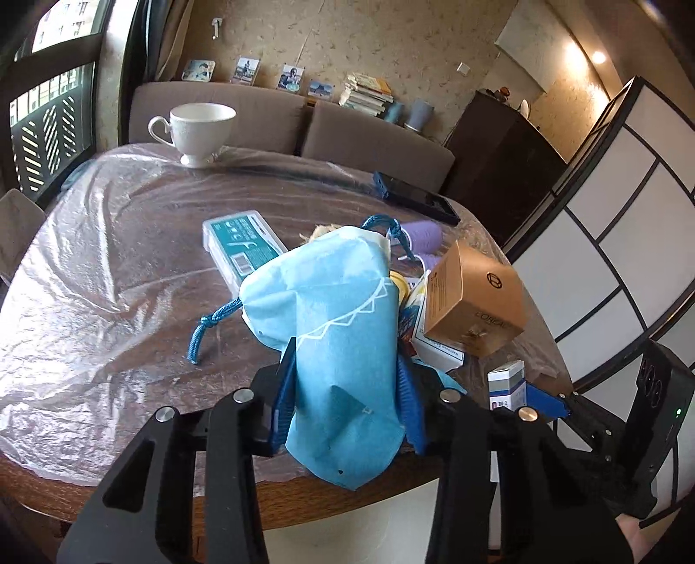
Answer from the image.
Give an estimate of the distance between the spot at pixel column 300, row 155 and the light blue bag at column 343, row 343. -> 145.3 cm
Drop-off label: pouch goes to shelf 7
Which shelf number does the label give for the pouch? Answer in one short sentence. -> The label says shelf 7.
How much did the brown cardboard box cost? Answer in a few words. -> Can't tell from the photo.
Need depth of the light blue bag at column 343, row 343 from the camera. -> 9.8 cm
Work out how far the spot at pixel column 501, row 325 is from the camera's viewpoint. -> 14.4 cm
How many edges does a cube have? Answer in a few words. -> Twelve edges.
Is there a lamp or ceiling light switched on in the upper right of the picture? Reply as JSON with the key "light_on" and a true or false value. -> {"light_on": true}
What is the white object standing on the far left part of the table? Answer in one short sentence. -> It is a white cup with a handle.
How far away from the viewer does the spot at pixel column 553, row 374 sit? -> 27.5 cm
